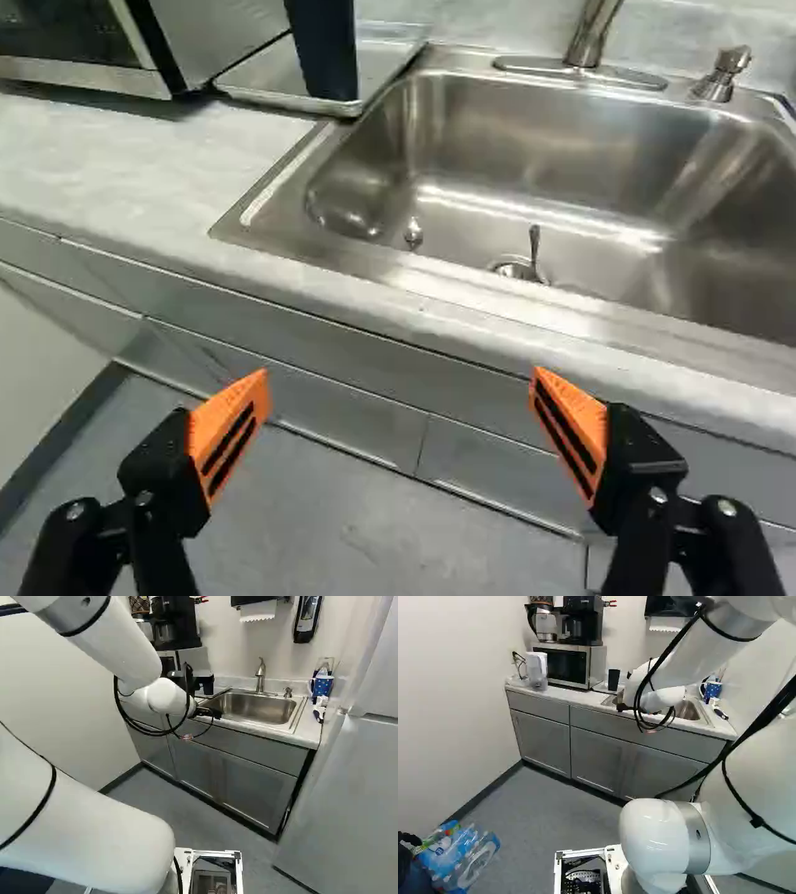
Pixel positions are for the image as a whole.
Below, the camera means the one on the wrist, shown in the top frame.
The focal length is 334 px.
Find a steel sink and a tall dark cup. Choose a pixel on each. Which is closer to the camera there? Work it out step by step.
Steel sink: at (580, 164), depth ≈ 56.3 cm
Tall dark cup: at (319, 23), depth ≈ 37.9 cm
Depths: 37.9 < 56.3
Answer: tall dark cup
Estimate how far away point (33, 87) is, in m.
0.53
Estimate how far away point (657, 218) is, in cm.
56.5
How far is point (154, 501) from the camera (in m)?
0.10
